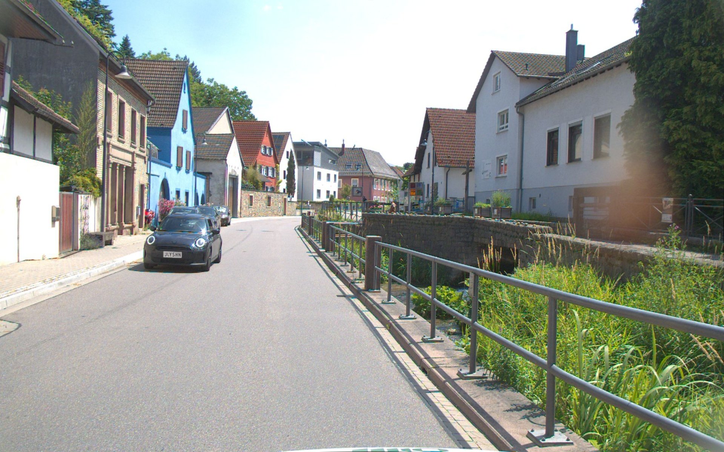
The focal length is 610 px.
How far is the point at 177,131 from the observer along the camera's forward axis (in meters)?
44.3

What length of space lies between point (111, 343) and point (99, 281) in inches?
256

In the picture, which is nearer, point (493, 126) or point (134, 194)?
point (134, 194)

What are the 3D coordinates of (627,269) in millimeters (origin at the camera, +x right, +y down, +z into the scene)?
(4723, 813, 11072)

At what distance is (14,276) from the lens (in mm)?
12364

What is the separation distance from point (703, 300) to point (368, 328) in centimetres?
437

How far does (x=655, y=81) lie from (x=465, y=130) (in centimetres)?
3219

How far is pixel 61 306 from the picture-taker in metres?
10.0

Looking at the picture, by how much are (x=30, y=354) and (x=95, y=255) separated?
13564 mm

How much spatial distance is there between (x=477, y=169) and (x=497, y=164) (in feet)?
13.2

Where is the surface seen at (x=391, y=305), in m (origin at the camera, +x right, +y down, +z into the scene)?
(0.40, 1.38, 10.58)

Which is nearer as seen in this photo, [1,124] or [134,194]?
[1,124]

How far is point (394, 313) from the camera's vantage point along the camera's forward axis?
31.8 feet

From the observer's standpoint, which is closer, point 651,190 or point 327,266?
point 327,266

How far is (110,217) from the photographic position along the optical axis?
1010 inches

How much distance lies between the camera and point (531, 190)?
34331 mm

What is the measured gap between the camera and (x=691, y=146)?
1930cm

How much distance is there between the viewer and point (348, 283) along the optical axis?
48.5 feet

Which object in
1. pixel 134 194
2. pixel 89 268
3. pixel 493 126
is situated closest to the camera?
pixel 89 268

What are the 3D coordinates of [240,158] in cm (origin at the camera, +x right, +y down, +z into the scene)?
(-1336, -642, 6377)

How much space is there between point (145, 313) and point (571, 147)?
2471 cm

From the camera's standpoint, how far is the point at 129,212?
3015cm

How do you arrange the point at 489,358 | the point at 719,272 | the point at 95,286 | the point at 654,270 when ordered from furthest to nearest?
the point at 95,286
the point at 654,270
the point at 719,272
the point at 489,358
